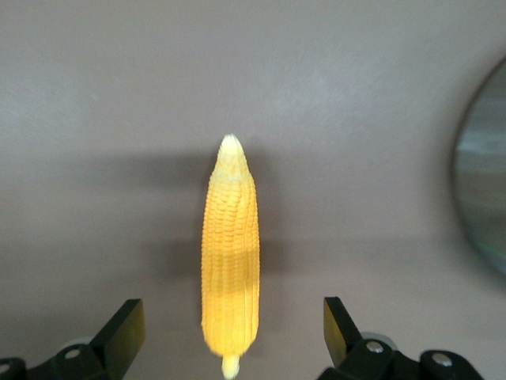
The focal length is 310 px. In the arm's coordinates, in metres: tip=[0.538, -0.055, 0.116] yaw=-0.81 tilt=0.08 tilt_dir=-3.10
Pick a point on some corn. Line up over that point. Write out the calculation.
Corn: at (232, 253)
Going straight down, the gripper lands at: (245, 249)
Gap right in the image ≈ -0.010 m
Gap up in the image ≈ -0.003 m
Image right, in the arm's axes = (cos(yaw), sin(yaw)) = (cos(-0.81), sin(-0.81)) = (0.689, -0.724)
Image up, in the arm's axes = (-sin(yaw), cos(yaw)) = (0.724, 0.689)
Move = gap right · image right + gap up · image up = -0.010 · (0.689, -0.724) + (-0.003) · (0.724, 0.689) = (-0.009, 0.005) m
New position = tip + move = (0.538, -0.055) + (-0.009, 0.005) = (0.529, -0.050) m
Distance to move = √((-0.009)² + 0.005²) = 0.010 m
Lined up before moving (within 0.02 m)? 0.010 < 0.02, so yes
